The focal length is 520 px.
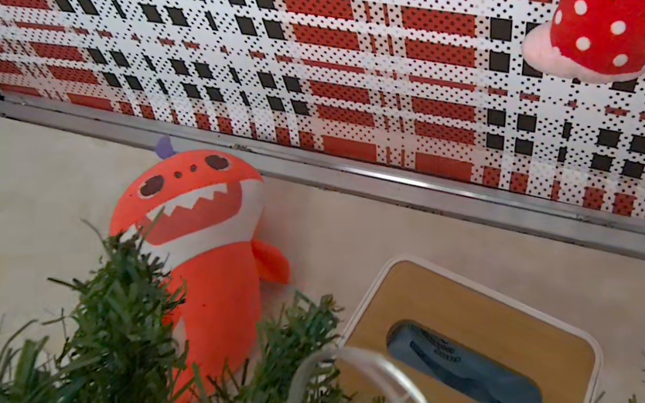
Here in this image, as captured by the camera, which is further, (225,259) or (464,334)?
(225,259)

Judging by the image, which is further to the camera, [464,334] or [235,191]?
[235,191]

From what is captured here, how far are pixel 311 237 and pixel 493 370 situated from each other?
232mm

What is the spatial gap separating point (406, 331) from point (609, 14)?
250 mm

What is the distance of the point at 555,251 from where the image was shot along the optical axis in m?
0.467

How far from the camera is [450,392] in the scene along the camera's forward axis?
35.9 centimetres

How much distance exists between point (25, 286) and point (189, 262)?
21.2cm

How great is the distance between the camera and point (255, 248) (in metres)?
0.492

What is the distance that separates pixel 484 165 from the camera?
0.551m

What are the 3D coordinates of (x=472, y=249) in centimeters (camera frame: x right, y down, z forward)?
(14.8, 4.3, 48.8)

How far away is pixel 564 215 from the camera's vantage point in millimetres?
507

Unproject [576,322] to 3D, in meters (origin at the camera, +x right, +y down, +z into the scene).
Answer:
(0.222, 0.099, 0.424)

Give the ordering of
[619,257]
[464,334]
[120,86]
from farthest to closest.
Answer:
1. [120,86]
2. [619,257]
3. [464,334]

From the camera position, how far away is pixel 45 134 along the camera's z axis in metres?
0.713

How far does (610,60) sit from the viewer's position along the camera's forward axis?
0.266 m

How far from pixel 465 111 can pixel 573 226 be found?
156 millimetres

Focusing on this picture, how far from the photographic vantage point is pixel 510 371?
0.358 metres

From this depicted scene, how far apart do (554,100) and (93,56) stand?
0.537 meters

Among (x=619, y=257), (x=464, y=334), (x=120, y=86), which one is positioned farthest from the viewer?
(x=120, y=86)

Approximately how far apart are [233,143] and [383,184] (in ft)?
0.665

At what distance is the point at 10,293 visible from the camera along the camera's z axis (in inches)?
22.58

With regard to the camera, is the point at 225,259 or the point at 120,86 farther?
the point at 120,86

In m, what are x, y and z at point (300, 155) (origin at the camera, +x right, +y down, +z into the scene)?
(-0.020, -0.052, 0.637)
